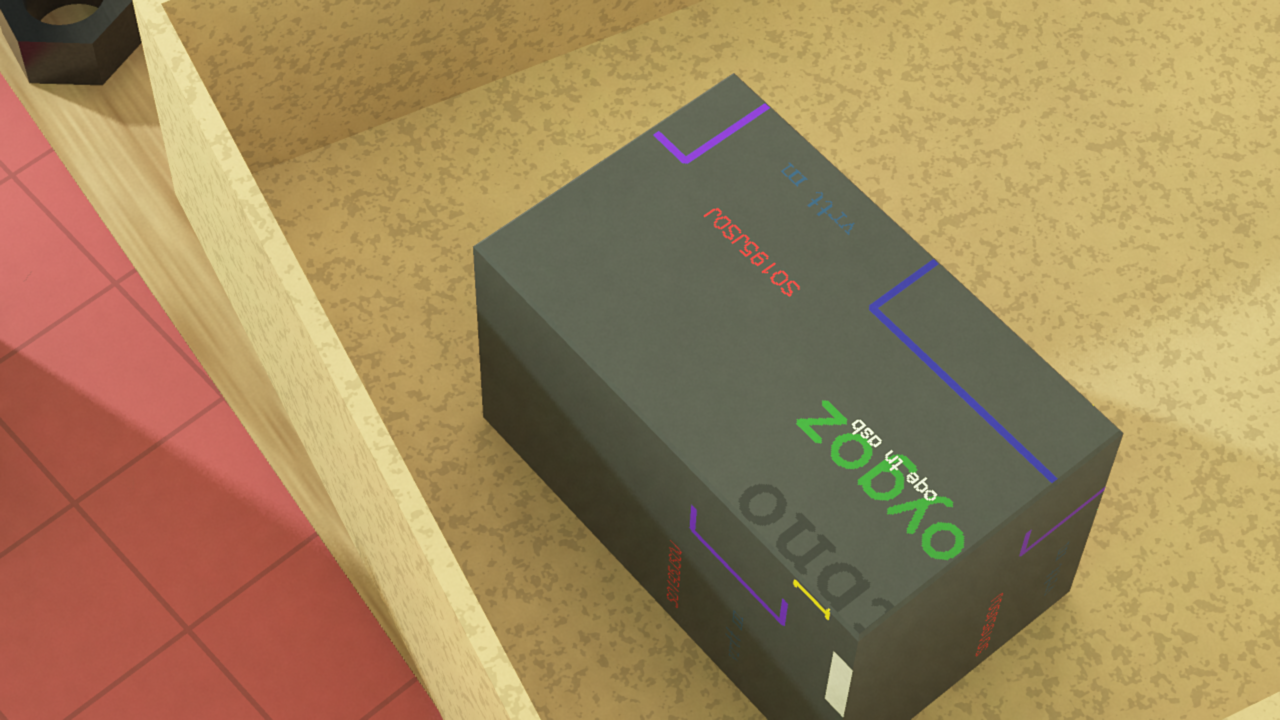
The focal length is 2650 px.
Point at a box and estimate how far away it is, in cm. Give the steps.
Location: (786, 415)
Opposite edges: (572, 180), (1006, 641)
Apparent size = √((1006 − 572)² + (641 − 180)²) = 633 px
Actual size ≈ 13.8 cm
Distance = focal length × actual size ÷ apparent size = 2650 × 13.8 ÷ 633 = 57.8 cm
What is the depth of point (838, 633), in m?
0.51
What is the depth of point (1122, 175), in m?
0.66
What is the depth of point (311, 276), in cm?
63.5
